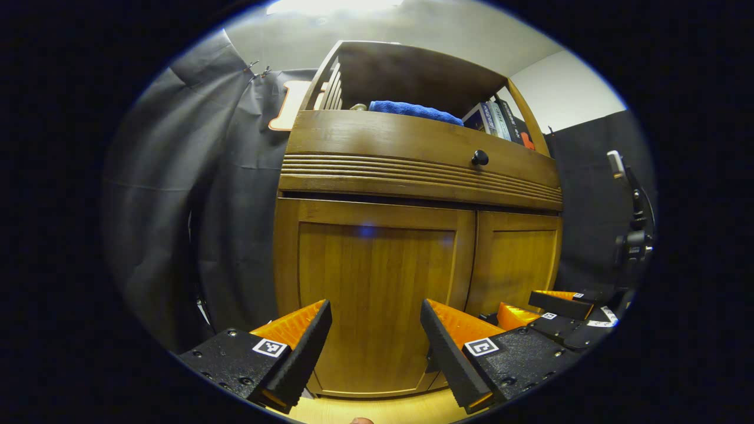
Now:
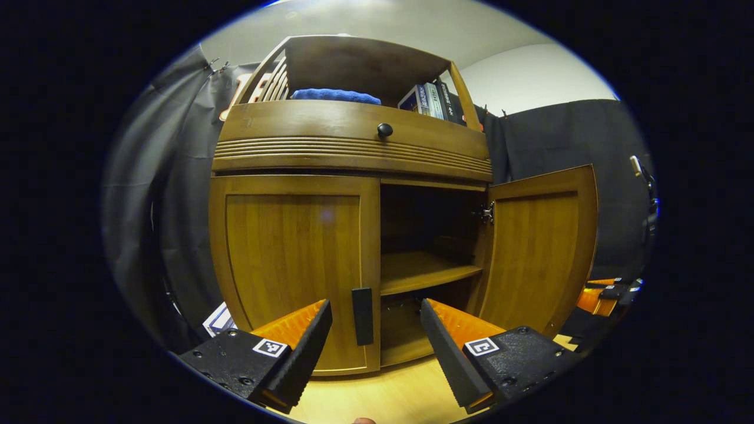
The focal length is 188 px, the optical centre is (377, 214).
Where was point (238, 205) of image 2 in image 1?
[316, 235]
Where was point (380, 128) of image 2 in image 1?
[476, 155]
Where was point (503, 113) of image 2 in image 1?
[549, 130]
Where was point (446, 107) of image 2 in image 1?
[512, 129]
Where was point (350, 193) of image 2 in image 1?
[446, 227]
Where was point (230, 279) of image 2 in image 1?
hidden
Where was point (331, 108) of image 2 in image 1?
[418, 126]
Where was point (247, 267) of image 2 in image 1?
hidden
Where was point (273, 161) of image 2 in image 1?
[361, 186]
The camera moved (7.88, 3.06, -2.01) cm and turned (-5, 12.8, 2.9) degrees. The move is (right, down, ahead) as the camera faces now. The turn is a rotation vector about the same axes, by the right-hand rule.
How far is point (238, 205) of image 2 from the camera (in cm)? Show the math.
In image 1: (316, 235)
Lens distortion: too large to triangulate
Depth ≈ 21.7 cm
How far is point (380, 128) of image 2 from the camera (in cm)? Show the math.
In image 1: (476, 155)
Lens distortion: too large to triangulate
Depth ≈ 27.4 cm
